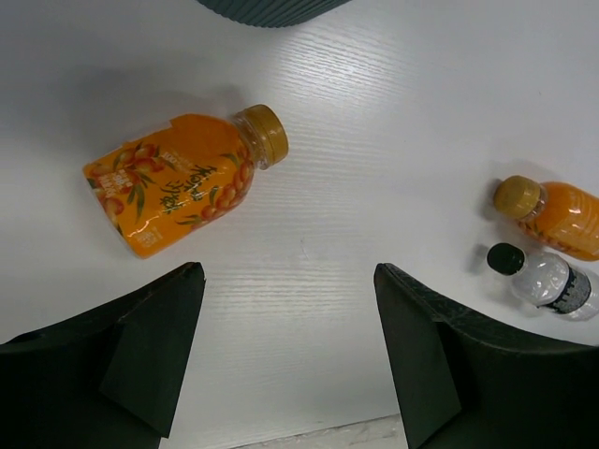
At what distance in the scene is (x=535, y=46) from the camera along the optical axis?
34.8cm

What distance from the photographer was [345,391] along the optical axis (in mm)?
353

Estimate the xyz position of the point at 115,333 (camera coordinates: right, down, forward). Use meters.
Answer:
(-0.042, 0.023, 0.082)

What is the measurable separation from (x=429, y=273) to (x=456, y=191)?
0.275 feet

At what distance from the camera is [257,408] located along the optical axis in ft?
1.046

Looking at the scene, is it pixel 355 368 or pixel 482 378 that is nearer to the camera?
pixel 482 378

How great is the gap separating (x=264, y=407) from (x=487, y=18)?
39.6 centimetres

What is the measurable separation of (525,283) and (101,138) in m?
0.389

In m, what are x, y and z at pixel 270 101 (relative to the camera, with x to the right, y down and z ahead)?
(-0.023, -0.093, 0.264)

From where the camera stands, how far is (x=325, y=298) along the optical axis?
0.320 meters

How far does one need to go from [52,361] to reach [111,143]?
0.667ft

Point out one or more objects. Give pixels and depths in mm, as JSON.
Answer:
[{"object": "orange bottle", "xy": [173, 182], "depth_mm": 199}, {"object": "table", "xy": [356, 140], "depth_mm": 297}, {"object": "dark-capped bottle", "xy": [547, 282], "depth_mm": 357}]

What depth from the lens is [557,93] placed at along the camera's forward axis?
37.3 centimetres

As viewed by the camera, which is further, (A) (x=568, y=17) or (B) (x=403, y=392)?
(A) (x=568, y=17)

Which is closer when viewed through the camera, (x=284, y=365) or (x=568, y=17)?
(x=284, y=365)

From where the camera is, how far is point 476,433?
69mm

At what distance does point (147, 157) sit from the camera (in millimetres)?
202

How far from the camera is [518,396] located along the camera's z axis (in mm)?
54
